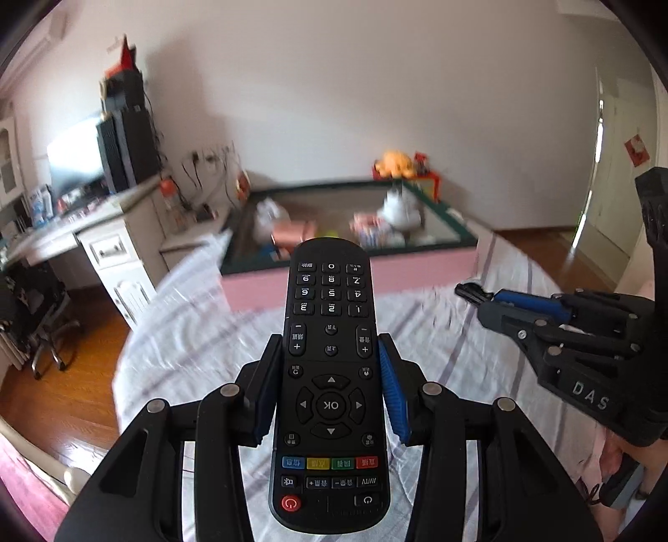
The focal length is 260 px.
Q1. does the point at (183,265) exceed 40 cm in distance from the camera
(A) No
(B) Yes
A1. A

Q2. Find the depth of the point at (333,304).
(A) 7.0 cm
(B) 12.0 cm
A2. B

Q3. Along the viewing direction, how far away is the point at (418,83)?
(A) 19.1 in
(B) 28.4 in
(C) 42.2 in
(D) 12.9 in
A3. C

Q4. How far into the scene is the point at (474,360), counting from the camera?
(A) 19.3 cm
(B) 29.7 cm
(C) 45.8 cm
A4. A

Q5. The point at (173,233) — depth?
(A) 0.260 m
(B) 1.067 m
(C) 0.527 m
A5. B

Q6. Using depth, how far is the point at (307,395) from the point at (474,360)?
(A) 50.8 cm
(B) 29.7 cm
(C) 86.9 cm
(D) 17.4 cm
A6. D

